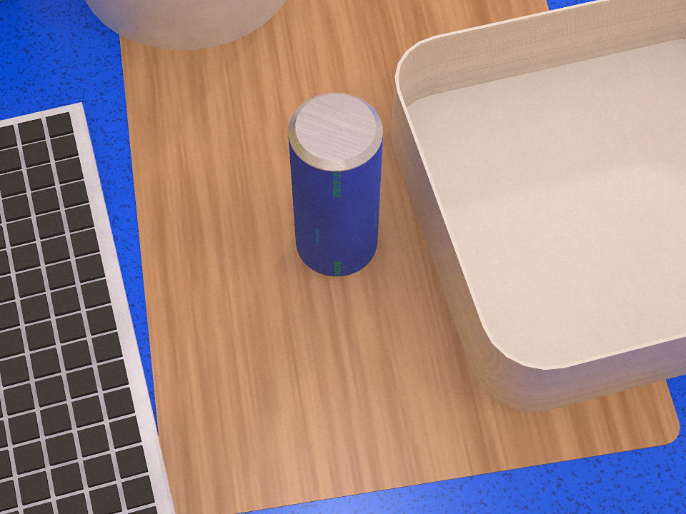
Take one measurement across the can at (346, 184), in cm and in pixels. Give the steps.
True span ≈ 5.1 cm
Edges: (291, 184), (380, 184)
Span in the image = 380 - 291 = 89 px
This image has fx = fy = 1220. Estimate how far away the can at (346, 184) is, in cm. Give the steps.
Distance from the camera = focal length * true span / span in the image = 1220 * 5.1 / 89 = 69.9 cm
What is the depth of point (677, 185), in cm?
81.3
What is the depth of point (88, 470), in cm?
70.5
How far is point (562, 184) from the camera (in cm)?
81.3
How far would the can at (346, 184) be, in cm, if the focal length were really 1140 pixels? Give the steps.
Distance from the camera = focal length * true span / span in the image = 1140 * 5.1 / 89 = 65.3 cm
